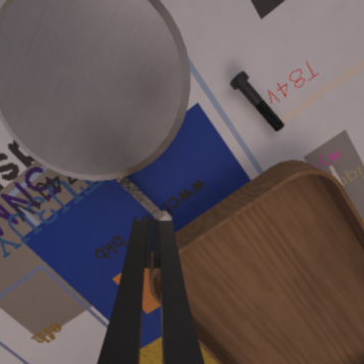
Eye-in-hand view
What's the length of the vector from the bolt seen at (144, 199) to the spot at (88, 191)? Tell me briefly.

approx 3.5 centimeters

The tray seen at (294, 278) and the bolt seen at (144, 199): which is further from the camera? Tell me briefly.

The tray is deeper.

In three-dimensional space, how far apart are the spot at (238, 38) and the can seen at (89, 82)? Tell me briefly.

Just about 8.0 centimeters.

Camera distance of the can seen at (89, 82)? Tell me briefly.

The depth is 10.5 centimeters.

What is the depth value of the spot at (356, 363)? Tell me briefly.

About 22.3 centimeters.

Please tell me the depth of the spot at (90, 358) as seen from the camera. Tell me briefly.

The spot at (90, 358) sits about 20.0 centimeters away.

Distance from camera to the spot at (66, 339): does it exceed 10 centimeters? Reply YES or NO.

YES

